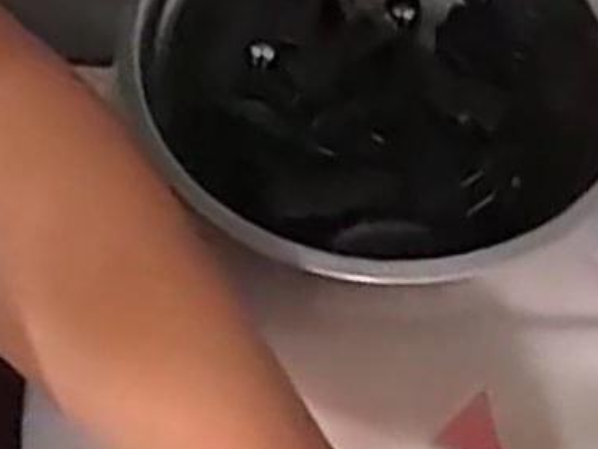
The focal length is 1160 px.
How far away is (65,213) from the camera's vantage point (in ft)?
1.095

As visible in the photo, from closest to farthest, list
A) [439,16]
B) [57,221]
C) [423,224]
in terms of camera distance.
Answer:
[57,221], [423,224], [439,16]

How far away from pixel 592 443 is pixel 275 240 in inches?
5.54

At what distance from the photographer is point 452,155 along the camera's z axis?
1.431 feet

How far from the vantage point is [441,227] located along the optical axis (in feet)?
1.412

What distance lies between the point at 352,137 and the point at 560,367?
0.390ft

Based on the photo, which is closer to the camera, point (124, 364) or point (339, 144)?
point (124, 364)

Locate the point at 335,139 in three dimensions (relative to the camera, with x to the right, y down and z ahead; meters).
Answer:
(0.014, -0.033, 0.450)

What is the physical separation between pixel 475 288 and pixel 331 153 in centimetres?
7.8

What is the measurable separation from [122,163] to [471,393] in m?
0.168

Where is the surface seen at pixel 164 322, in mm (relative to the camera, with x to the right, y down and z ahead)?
(-34, 25, 304)

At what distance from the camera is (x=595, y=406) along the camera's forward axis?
1.403 feet

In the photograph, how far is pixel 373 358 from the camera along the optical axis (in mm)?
443

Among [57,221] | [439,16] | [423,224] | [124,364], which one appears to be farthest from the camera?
[439,16]

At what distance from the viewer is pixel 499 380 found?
0.433 m

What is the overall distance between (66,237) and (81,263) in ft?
0.033

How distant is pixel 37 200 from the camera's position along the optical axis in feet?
1.106

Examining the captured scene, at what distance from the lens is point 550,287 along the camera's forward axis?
17.94 inches

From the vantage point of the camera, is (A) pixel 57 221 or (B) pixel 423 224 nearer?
(A) pixel 57 221

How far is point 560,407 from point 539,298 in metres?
0.046

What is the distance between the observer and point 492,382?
43.4cm

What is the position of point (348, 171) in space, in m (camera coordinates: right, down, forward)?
(0.019, -0.021, 0.449)
